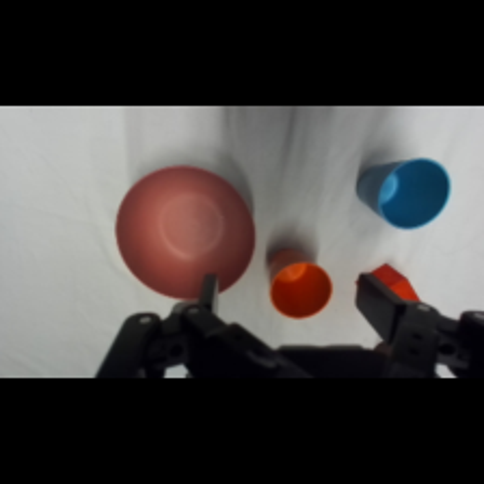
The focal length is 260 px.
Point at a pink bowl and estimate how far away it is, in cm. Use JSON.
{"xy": [186, 230], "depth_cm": 38.0}
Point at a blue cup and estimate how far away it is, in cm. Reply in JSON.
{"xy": [405, 193], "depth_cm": 35.1}
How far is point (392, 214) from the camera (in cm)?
34.6
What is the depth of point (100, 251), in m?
0.392
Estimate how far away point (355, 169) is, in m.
0.360
